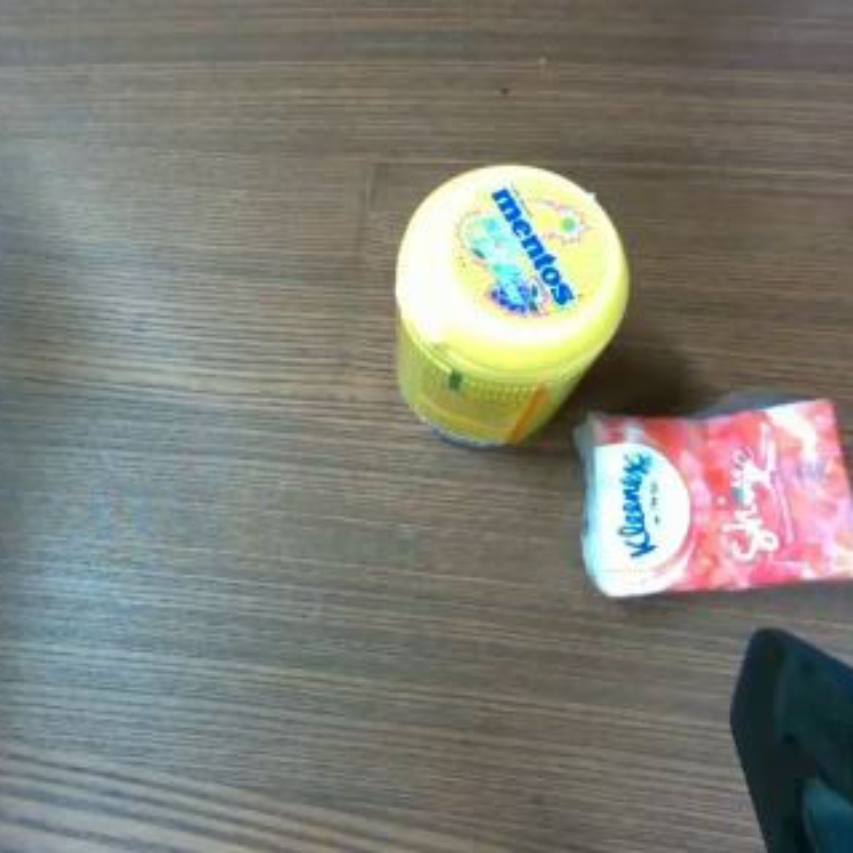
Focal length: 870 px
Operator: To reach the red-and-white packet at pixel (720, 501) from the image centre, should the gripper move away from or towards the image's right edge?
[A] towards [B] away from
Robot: A
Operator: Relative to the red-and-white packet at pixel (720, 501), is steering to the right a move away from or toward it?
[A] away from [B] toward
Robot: B
